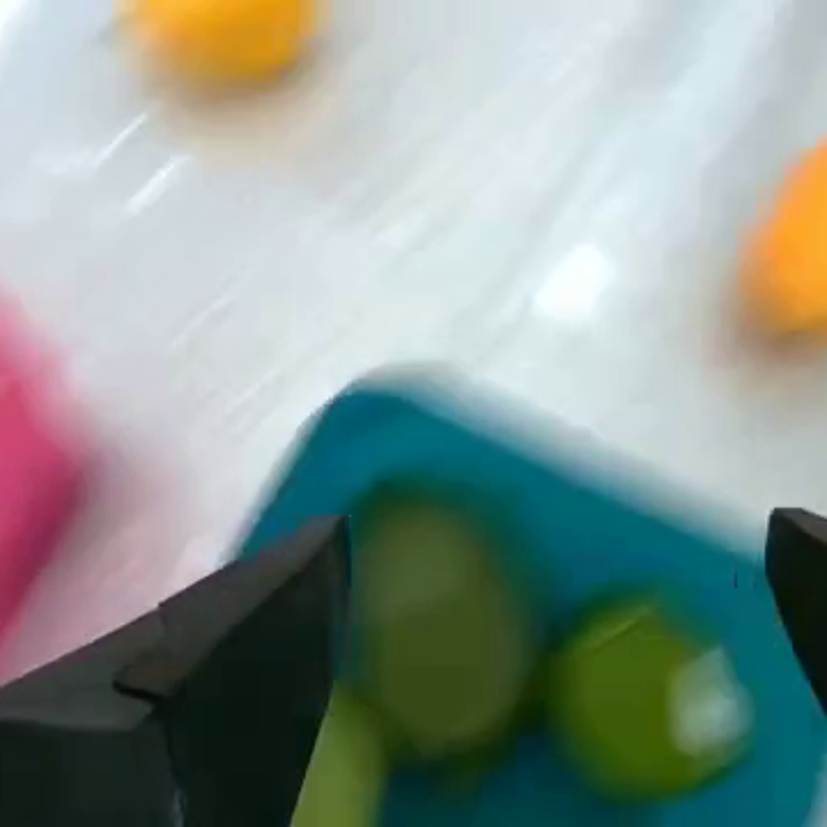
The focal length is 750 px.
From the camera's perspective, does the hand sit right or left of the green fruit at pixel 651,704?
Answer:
Left
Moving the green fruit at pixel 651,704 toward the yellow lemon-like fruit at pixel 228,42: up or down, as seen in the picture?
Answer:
Up
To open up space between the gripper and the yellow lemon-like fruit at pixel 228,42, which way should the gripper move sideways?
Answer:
Right
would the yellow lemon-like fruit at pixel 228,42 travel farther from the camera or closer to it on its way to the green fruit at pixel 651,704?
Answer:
Closer
